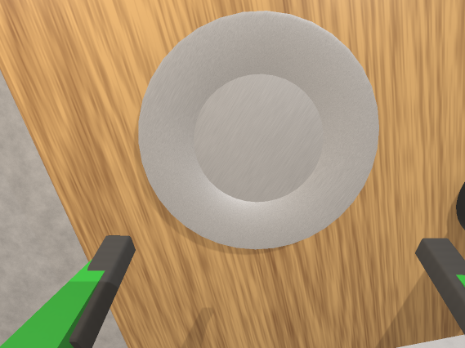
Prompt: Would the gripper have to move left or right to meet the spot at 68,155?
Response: For alignment with the spot at 68,155, the direction of travel is left.

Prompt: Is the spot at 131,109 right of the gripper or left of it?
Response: The spot at 131,109 lies to the gripper's left.

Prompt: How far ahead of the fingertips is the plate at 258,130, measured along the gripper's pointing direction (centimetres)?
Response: For the fingertips to be even with the plate at 258,130, the arm must advance 14.3 centimetres.

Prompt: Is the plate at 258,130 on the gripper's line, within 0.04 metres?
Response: Yes

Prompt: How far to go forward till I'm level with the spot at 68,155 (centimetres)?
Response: Along where the gripper points, the separation between its tips and the spot at 68,155 is 13.2 centimetres.

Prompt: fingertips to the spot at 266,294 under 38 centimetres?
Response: Yes

